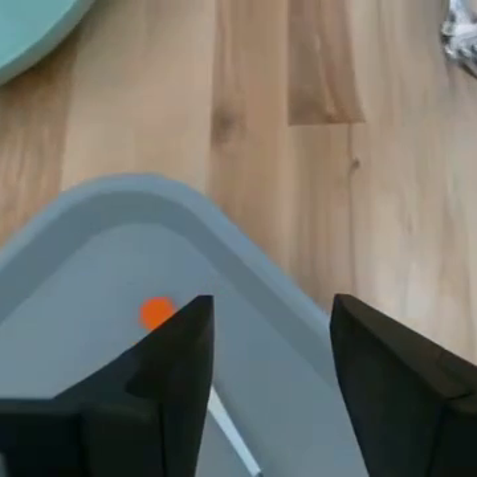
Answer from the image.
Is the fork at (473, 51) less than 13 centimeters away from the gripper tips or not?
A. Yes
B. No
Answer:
B
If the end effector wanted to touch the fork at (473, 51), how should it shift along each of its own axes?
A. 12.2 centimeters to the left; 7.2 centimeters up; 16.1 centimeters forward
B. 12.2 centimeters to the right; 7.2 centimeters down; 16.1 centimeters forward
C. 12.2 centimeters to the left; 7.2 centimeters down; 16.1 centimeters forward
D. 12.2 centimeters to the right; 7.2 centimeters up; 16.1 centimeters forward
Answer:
D
